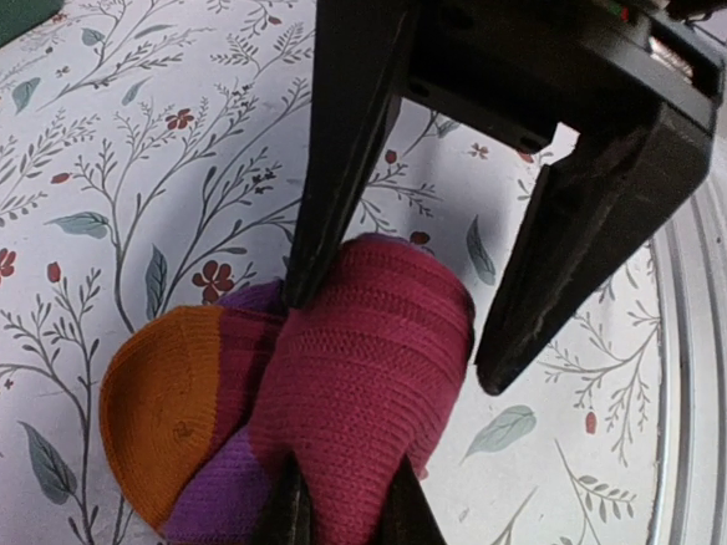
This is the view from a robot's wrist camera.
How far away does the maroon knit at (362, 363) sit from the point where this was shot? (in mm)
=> 86 millimeters.
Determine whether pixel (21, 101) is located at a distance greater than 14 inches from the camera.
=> Nope.
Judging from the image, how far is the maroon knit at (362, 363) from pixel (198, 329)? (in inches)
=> 2.2 inches.
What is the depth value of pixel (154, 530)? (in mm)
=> 100 millimeters.
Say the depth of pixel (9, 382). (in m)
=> 0.110 meters.
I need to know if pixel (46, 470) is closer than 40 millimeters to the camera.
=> Nope.
